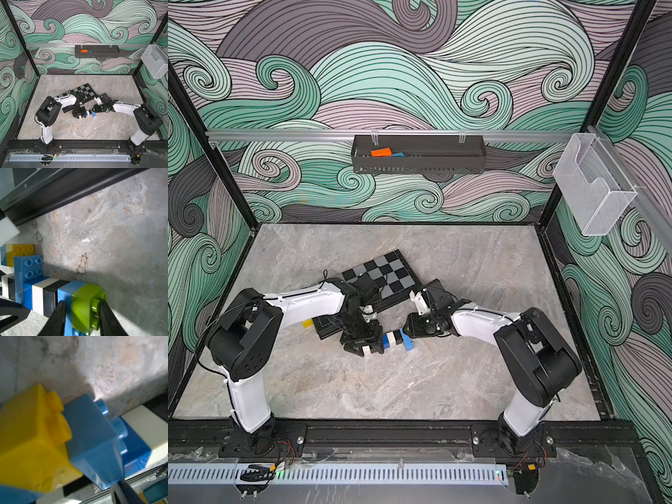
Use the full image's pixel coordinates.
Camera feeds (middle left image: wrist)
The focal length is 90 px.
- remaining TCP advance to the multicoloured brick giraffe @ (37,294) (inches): 0.5
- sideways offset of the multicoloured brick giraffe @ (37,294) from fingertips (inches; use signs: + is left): 2.0
